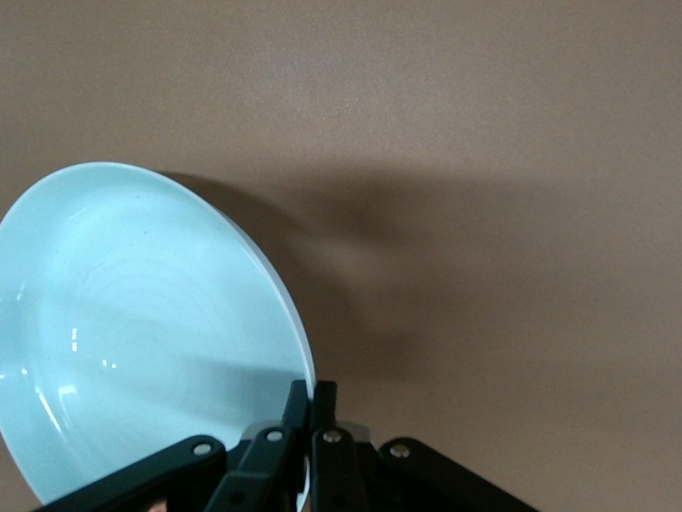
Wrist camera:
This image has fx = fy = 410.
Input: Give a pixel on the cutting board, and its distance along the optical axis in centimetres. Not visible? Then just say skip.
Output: skip
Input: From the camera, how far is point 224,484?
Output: 9.2 cm
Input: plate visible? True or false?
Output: True
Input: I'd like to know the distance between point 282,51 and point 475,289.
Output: 14.3 cm
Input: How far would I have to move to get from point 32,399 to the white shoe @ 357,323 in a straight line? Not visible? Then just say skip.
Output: skip
